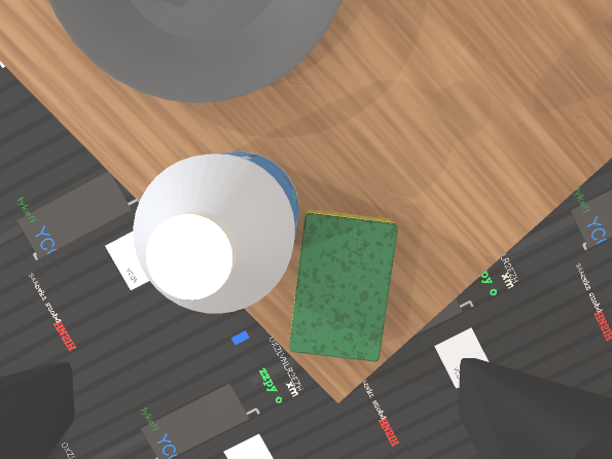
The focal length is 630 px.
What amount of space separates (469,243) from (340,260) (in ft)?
0.292

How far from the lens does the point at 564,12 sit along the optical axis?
1.249 feet

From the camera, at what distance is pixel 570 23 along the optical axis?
38.2cm

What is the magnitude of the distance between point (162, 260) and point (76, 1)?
0.727ft

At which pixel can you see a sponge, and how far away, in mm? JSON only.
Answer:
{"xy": [343, 285], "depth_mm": 374}

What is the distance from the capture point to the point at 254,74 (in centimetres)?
36.8

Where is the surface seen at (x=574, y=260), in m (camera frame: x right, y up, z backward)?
(0.173, -0.020, -0.402)

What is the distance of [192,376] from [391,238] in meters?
0.161

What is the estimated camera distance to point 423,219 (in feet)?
1.305

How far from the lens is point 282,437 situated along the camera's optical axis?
16.47 inches

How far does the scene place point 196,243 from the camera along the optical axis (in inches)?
8.50

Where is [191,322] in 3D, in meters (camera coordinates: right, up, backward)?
(-0.074, -0.061, -0.408)

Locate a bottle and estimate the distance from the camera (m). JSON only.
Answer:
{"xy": [206, 242], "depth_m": 0.216}

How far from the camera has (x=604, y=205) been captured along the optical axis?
1.302 feet

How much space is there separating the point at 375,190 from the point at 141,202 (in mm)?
172

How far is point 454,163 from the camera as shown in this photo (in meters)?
0.393
